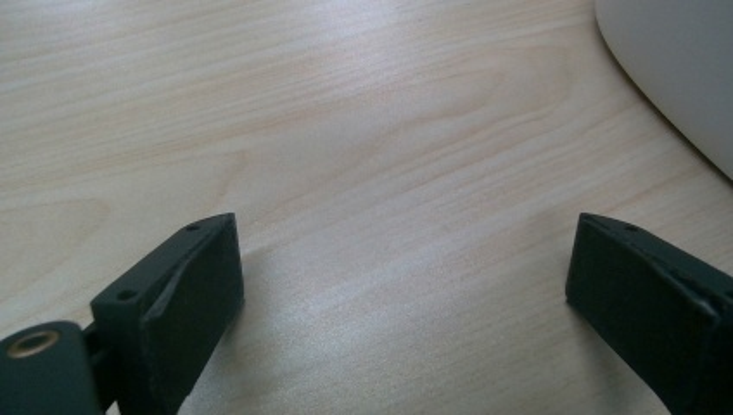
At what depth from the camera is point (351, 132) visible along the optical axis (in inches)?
5.28

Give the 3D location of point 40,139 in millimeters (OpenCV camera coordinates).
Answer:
(-115, -24, 131)

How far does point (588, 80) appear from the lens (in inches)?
5.76

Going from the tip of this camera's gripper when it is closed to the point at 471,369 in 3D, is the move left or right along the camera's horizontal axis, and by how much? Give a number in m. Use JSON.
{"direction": "right", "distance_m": 0.018}

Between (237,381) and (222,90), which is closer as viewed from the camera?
(237,381)

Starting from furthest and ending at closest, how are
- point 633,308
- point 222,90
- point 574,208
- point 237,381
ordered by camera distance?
point 222,90, point 574,208, point 237,381, point 633,308

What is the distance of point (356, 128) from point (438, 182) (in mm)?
35

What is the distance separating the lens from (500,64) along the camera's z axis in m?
0.150

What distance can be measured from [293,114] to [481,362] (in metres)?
0.102

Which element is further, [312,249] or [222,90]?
[222,90]

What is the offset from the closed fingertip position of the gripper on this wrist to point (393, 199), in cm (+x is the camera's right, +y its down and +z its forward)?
(-0.1, -1.0, 0.9)

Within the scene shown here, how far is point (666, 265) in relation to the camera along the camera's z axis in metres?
0.068

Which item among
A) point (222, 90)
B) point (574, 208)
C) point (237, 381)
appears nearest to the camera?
point (237, 381)

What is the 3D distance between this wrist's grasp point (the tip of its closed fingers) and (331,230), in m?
0.021

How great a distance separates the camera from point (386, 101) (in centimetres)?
14.1

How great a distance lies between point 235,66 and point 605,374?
6.31 inches

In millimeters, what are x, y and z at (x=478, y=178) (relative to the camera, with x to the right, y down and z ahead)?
(37, -10, 126)

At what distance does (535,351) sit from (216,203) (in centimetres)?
10.5

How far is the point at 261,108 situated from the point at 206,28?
0.052 meters

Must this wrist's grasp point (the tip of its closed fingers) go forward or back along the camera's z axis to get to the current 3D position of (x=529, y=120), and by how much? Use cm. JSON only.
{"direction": "forward", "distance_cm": 2.4}

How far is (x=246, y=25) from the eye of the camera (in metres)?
0.158

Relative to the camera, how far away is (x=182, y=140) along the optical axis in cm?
13.2

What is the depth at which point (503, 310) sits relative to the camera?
0.351 feet

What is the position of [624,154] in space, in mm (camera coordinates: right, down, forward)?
(91, -19, 131)

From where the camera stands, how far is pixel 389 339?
0.339ft

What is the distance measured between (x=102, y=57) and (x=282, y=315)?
12.9 centimetres

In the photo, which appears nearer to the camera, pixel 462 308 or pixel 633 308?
pixel 633 308
